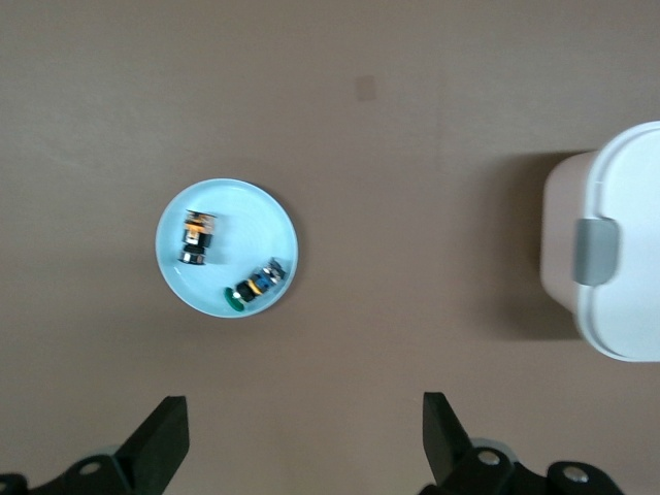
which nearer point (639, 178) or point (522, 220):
point (639, 178)
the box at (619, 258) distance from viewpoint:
37.8 centimeters
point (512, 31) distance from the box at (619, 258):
30.3 centimeters
